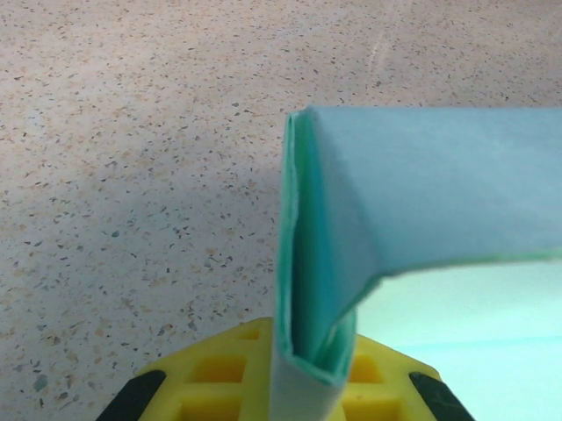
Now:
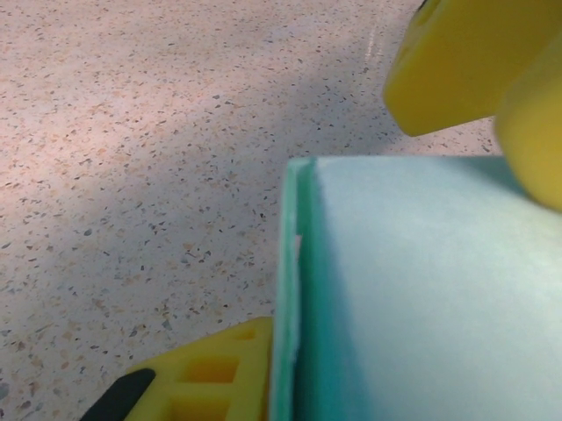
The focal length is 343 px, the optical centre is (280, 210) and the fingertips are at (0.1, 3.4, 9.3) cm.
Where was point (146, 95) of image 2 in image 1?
[167, 99]
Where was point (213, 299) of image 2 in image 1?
[235, 303]
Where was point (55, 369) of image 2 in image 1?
[89, 364]
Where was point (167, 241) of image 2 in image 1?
[190, 245]
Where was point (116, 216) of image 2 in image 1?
[142, 219]
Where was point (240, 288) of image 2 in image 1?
[260, 293]
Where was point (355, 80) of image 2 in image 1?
[368, 93]
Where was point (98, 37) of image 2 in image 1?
[120, 38]
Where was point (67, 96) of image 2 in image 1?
[91, 97]
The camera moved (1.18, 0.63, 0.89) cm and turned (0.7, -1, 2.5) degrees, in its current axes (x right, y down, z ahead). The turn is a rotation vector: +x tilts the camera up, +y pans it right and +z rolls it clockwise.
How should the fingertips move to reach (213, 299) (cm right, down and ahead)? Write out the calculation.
In image 1: (235, 303)
Lens distortion: small
Corrected for the turn = (235, 303) rotated by (-0.7, 1, -2.5) degrees = (245, 309)
Parallax in x = 245 - 213 = 32 px
Pixels from centre = 245 - 280 = -35 px
Depth = (focal length * move right - pixels from centre * move ahead) / parallax = (343 * 1.18 - (-35) * 0.89) / 32 = (404.74 - (-31.15)) / 32 = 435.89 / 32 = 13.6 cm
Right of the camera = (x - centre x) * depth / focal length = (213 - 280) * 13.6 / 343 = -2.7 cm
Down from the camera = (y - centre y) * depth / focal length = (299 - 210) * 13.6 / 343 = 3.5 cm
Offset = (right, down, depth) - fingertips = (-2.7, 3.5, 13.6) - (0.1, 3.4, 9.3) = (-2.8, 0.1, 4.3) cm
Between the fingers? no
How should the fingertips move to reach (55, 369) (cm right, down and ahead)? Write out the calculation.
In image 1: (89, 364)
Lens distortion: small
Corrected for the turn = (89, 364) rotated by (-0.7, 1, -2.5) degrees = (103, 376)
Parallax in x = 103 - 55 = 48 px
Pixels from centre = 103 - 280 = -177 px
Depth = (focal length * move right - pixels from centre * move ahead) / parallax = (343 * 1.18 - (-177) * 0.89) / 48 = (404.74 - (-157.53)) / 48 = 562.27 / 48 = 11.7 cm
Right of the camera = (x - centre x) * depth / focal length = (55 - 280) * 11.7 / 343 = -7.7 cm
Down from the camera = (y - centre y) * depth / focal length = (369 - 210) * 11.7 / 343 = 5.4 cm
Offset = (right, down, depth) - fingertips = (-7.7, 5.4, 11.7) - (0.1, 3.4, 9.3) = (-7.8, 2.0, 2.4) cm
Between the fingers? no
